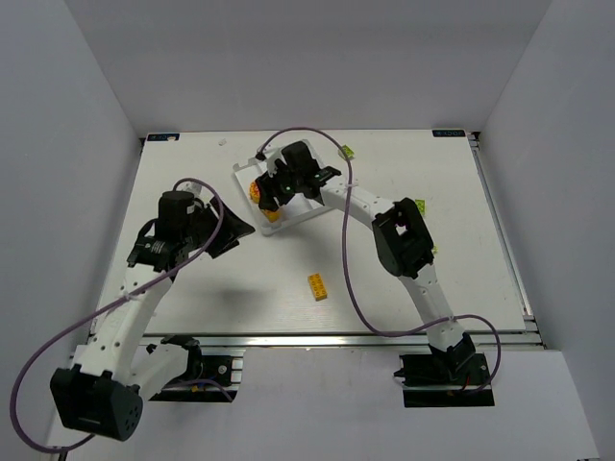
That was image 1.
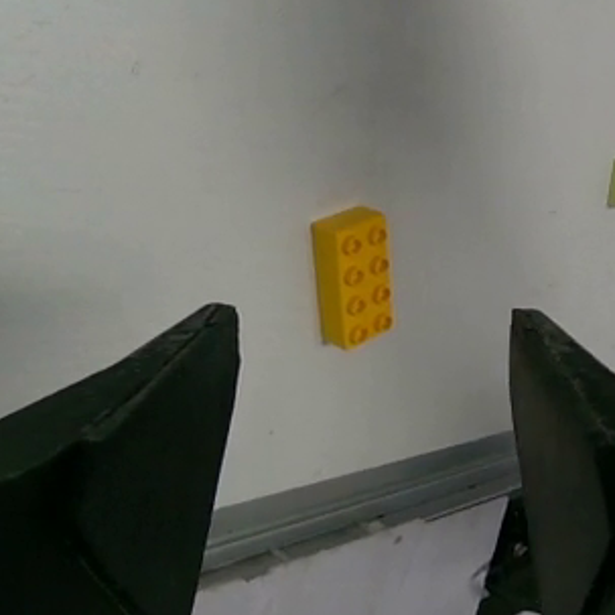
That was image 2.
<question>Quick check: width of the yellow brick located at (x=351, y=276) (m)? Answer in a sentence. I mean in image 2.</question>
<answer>From the image, the width of the yellow brick located at (x=351, y=276) is estimated at 0.037 metres.</answer>
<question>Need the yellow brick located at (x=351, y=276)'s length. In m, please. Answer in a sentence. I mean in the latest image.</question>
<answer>In real life, the yellow brick located at (x=351, y=276) is about 0.067 metres long.</answer>
